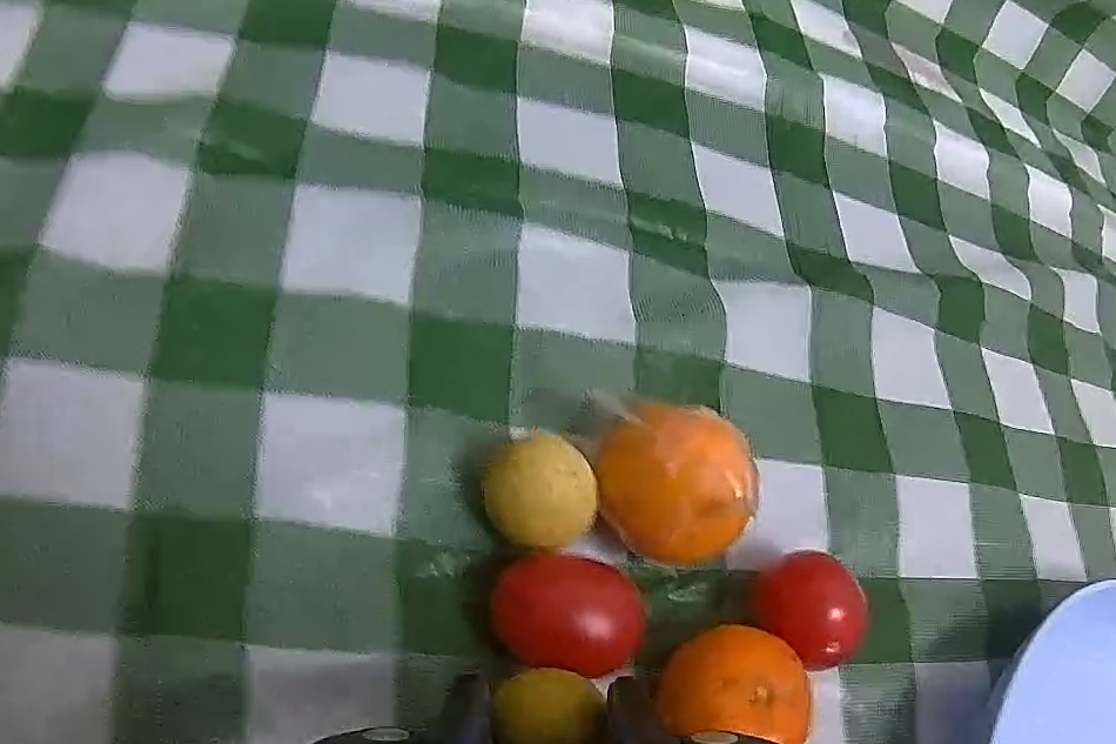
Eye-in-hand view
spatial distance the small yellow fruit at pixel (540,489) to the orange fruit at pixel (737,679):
6.1 centimeters
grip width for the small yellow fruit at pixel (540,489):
2.5 centimeters
